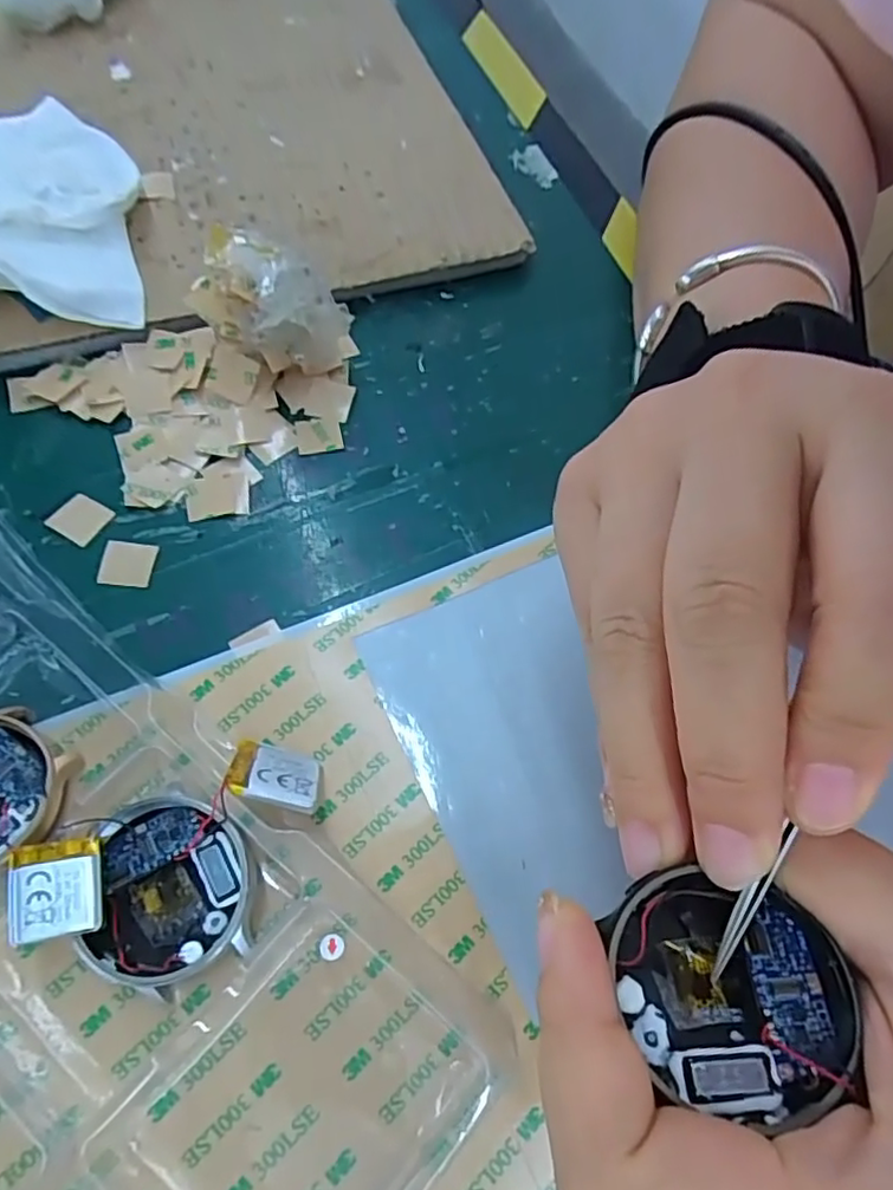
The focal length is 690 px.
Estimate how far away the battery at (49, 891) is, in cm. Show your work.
Opposite edges: (54, 841), (54, 940)
True span: about 2.4 cm
Apparent span = 940 - 841 = 99 px
Distance from the camera = focal length * true span / apparent span = 690 * 2.4 / 99 = 16.7 cm
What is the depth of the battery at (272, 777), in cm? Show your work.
Opposite edges: (227, 767), (321, 793)
True span: about 2.5 cm
Apparent span = sqrt((321 - 227)^2 + (793 - 767)^2) = 98 px
Distance from the camera = focal length * true span / apparent span = 690 * 2.5 / 98 = 17.6 cm
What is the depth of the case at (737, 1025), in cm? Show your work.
Opposite edges: (775, 886), (775, 1137)
True span: about 4.4 cm
Apparent span = 1137 - 886 = 251 px
Distance from the camera = focal length * true span / apparent span = 690 * 4.4 / 251 = 12.1 cm
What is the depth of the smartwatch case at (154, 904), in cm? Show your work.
Opposite edges: (162, 799), (162, 990)
True span: about 4.8 cm
Apparent span = 990 - 799 = 191 px
Distance from the camera = focal length * true span / apparent span = 690 * 4.8 / 191 = 17.3 cm
